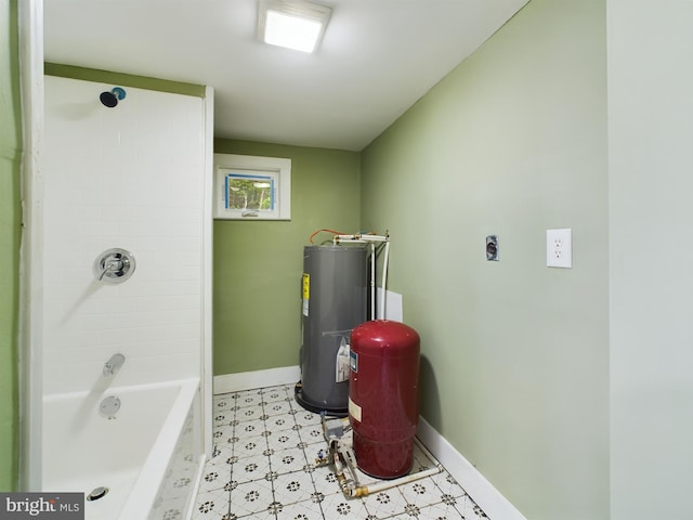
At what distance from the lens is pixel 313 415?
7.14 ft

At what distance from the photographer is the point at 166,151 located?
1.66 metres

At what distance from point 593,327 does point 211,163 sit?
196cm

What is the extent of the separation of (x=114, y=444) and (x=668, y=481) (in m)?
2.14

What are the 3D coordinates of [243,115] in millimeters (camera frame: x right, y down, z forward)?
(-741, -1036, 2098)

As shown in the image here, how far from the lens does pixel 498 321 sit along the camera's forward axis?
1.31 metres

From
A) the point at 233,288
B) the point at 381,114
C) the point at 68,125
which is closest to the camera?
the point at 68,125

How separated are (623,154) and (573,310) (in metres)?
0.59

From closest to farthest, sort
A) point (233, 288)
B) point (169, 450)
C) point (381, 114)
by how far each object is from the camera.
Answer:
point (169, 450) < point (381, 114) < point (233, 288)

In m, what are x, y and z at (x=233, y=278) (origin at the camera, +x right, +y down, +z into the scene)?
(-0.98, 0.16, 2.53)

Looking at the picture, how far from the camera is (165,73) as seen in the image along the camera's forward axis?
1604 mm

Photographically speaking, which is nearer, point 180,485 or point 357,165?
point 180,485

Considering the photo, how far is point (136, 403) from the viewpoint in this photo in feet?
5.24

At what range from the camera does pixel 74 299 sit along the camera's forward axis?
61.1 inches

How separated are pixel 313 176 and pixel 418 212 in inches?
48.0

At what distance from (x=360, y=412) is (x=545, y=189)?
1.35 metres

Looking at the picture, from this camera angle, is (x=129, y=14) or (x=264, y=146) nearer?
(x=129, y=14)

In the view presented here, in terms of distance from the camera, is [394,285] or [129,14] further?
[394,285]

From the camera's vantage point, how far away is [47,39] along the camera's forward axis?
1338 mm

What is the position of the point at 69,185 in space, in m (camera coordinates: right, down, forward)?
(-1.45, -0.39, 1.53)

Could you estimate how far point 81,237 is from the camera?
1552 millimetres

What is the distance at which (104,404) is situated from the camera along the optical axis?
1.55 m

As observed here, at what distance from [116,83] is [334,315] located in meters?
1.90
